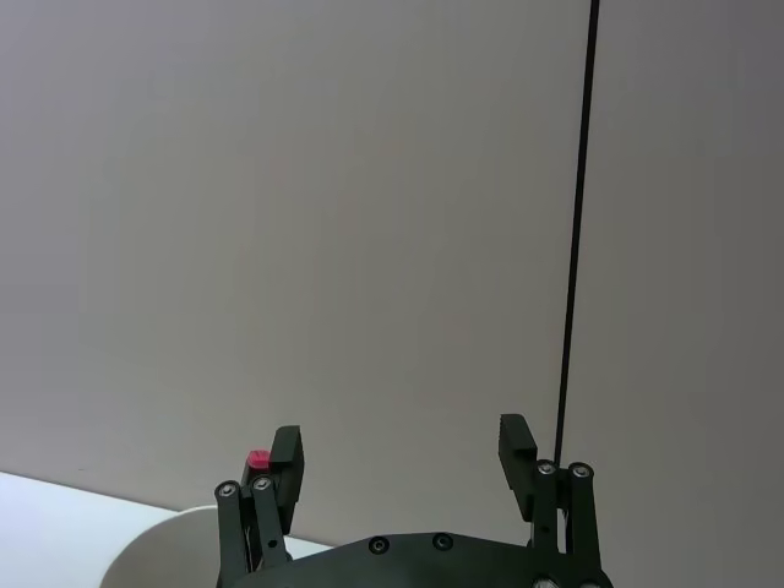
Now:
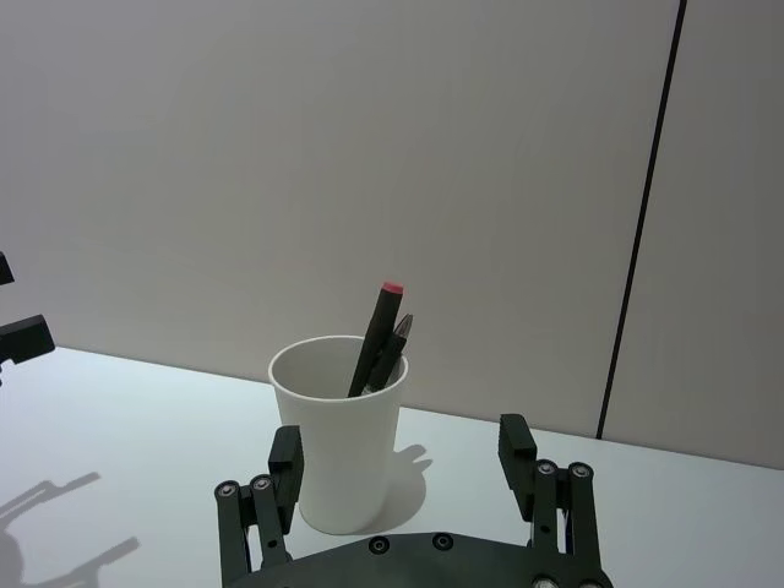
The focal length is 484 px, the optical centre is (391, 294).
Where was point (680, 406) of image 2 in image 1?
[632, 564]
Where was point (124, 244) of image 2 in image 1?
[26, 355]
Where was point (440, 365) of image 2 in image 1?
[358, 501]
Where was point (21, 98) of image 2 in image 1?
out of view
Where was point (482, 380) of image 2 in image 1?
[405, 520]
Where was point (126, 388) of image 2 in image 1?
[17, 524]
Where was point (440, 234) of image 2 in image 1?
[342, 361]
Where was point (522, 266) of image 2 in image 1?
[435, 400]
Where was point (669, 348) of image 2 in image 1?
[612, 499]
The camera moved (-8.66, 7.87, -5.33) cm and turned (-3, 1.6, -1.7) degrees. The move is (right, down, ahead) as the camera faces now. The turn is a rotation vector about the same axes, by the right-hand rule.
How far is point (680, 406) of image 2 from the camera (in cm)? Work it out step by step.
Match in image 1: (632, 564)
Lens distortion: small
With the camera's turn undone = (632, 564) rotated by (3, -1.6, 1.7) degrees = (602, 535)
Shift in y = 535 - 406 = 129 px
Pixels from centre = 535 - 294 = 241 px
Depth = (focal length · move down - pixels from centre · move ahead) / shift = (484 · 7.87 - 241 · (-5.33)) / 129 = (3809.08 - (-1284.53)) / 129 = 5093.61 / 129 = 39.5 cm
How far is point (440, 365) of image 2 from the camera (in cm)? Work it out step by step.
Match in image 1: (358, 501)
Lens distortion: small
With the camera's turn undone = (358, 501) rotated by (3, -1.6, 1.7) degrees = (340, 471)
Shift in y = 471 - 365 = 106 px
Pixels from centre = 471 - 294 = 177 px
Depth = (focal length · move down - pixels from centre · move ahead) / shift = (484 · 7.87 - 177 · (-5.33)) / 106 = (3809.08 - (-943.41)) / 106 = 4752.49 / 106 = 44.8 cm
